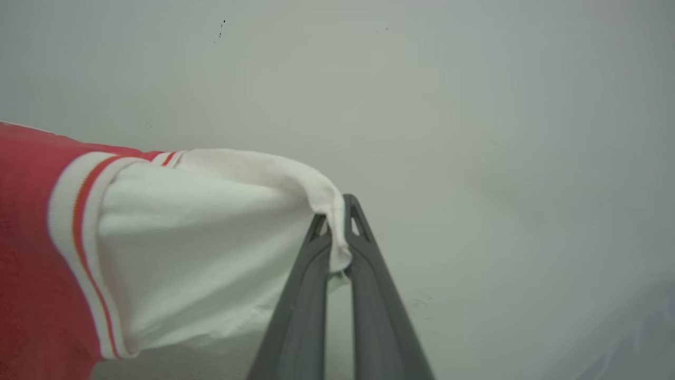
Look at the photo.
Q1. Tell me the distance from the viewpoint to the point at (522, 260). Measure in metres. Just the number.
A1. 0.612

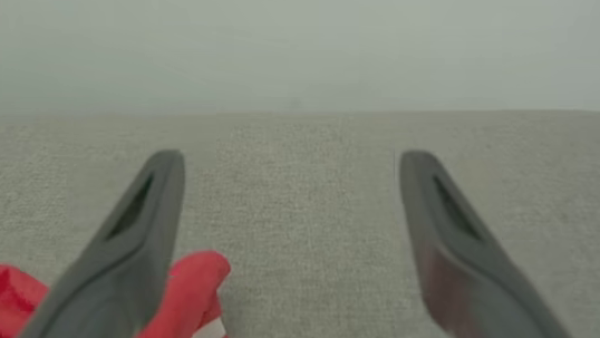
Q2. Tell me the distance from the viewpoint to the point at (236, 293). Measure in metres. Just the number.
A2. 0.254

